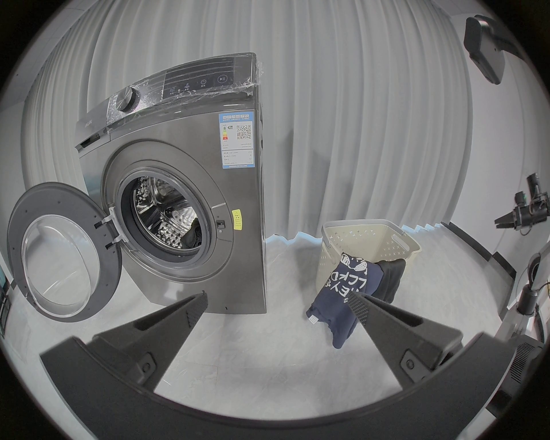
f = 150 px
| deeper of pixel (369, 275) and pixel (322, 263) | Pixel (322, 263) |
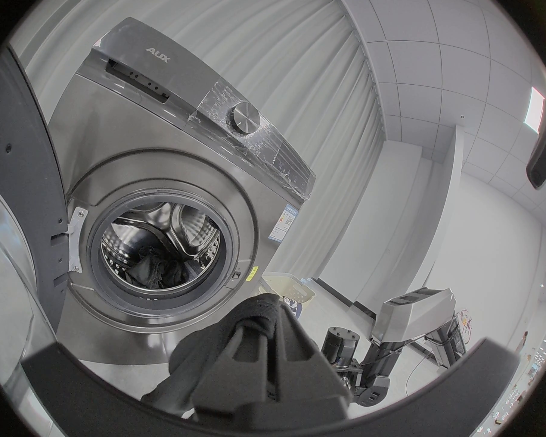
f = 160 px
| deeper of pixel (192, 163) and pixel (136, 144) | Pixel (192, 163) |
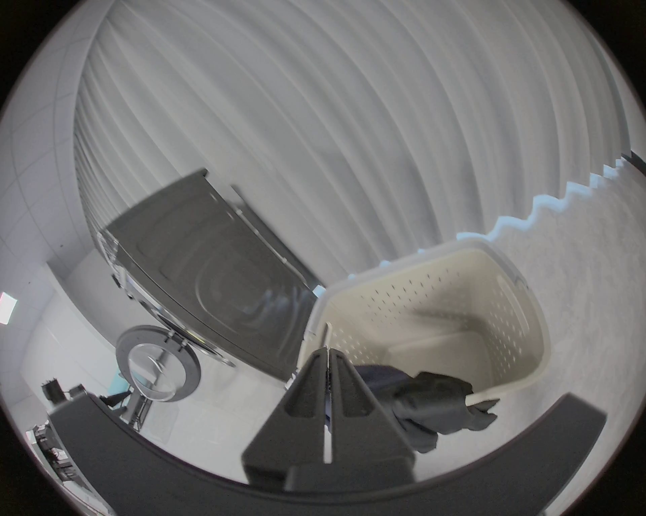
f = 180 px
| deeper of pixel (369, 145) and pixel (467, 330) | Pixel (369, 145) |
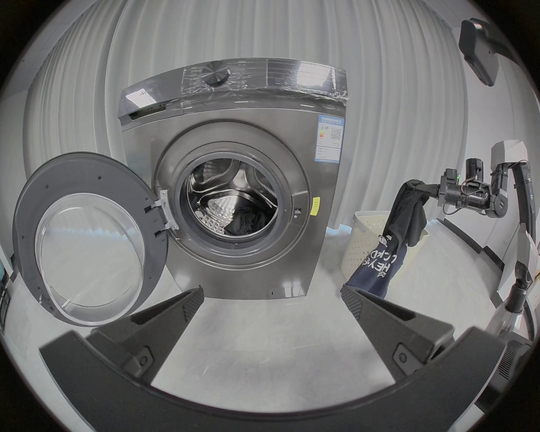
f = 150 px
| deeper of pixel (344, 90) and pixel (290, 270) | Pixel (290, 270) |
